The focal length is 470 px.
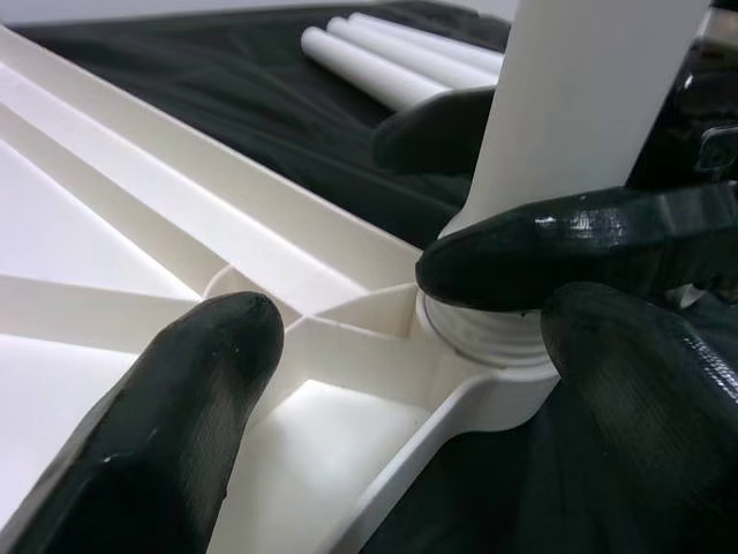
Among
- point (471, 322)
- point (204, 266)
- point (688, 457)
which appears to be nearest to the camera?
point (688, 457)

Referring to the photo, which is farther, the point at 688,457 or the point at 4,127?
the point at 4,127

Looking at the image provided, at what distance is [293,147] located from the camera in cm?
27.0

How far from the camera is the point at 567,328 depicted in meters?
0.087

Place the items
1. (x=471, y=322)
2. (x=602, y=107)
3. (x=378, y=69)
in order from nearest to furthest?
(x=602, y=107), (x=471, y=322), (x=378, y=69)

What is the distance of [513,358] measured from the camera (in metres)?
0.120

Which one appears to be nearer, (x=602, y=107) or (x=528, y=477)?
(x=602, y=107)

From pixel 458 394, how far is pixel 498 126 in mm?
68

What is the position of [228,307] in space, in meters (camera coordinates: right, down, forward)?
(-0.027, 0.006, 0.087)

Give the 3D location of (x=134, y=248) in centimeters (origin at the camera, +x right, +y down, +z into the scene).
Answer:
(-9.6, -1.1, 18.8)

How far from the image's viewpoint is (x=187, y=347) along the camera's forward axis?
2.69 inches

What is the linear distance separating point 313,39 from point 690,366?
1.259 feet

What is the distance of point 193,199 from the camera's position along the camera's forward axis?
0.222m

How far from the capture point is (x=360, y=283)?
181 mm

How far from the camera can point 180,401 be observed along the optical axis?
0.197 feet

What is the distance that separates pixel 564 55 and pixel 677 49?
0.021 m

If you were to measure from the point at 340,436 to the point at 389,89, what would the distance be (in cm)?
24.8

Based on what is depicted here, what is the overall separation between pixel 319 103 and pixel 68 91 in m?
0.153

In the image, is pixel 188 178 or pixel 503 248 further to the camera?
pixel 188 178

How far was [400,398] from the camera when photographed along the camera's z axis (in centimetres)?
14.3

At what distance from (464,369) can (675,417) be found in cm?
6.7

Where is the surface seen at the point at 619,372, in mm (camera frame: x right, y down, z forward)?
(38, 15, 72)

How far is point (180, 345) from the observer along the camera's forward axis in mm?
69
